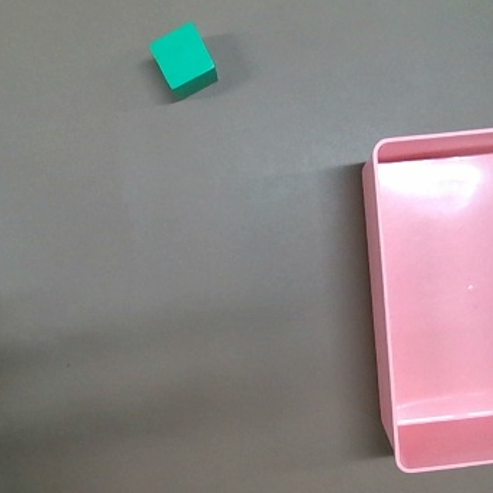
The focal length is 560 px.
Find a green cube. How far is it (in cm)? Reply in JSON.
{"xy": [186, 62], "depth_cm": 53.7}
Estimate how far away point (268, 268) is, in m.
0.614
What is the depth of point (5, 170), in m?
0.594
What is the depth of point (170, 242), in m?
0.608
